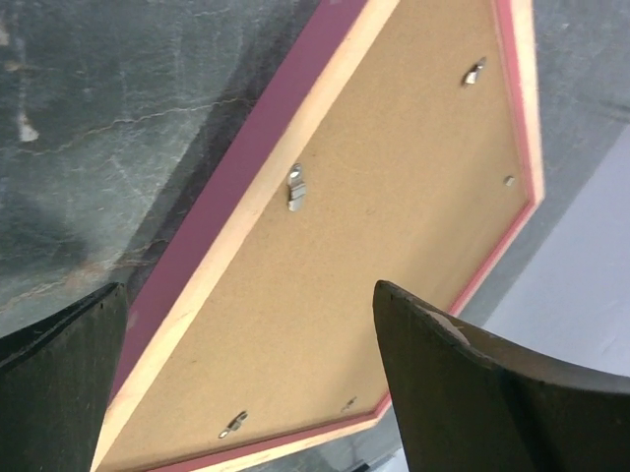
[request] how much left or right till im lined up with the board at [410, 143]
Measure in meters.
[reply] It comes to 0.090 m to the right.
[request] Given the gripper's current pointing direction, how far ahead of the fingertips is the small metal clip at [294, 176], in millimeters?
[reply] 55 mm more.
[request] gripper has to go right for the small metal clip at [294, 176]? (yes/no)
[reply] yes
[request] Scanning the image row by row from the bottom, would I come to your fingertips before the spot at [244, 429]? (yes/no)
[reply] No.
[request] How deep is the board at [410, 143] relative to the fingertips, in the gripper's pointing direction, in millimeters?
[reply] 110 mm in the pointing direction.
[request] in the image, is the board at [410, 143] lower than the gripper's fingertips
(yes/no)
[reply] No.
